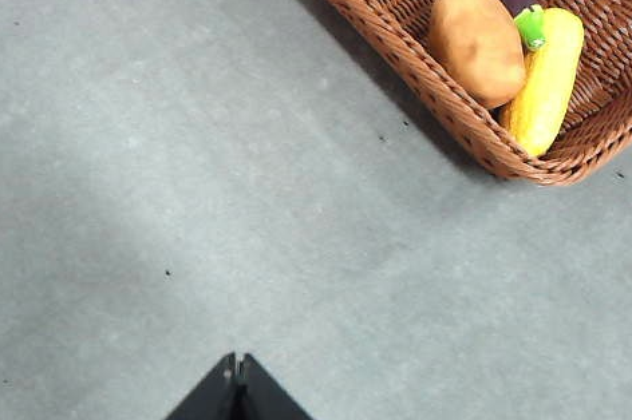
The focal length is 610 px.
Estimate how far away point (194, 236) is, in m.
0.418
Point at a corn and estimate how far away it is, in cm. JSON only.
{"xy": [532, 117], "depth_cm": 42.4}
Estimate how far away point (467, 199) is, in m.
0.443
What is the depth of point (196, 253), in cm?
41.3
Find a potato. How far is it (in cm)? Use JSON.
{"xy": [476, 43], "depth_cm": 42.1}
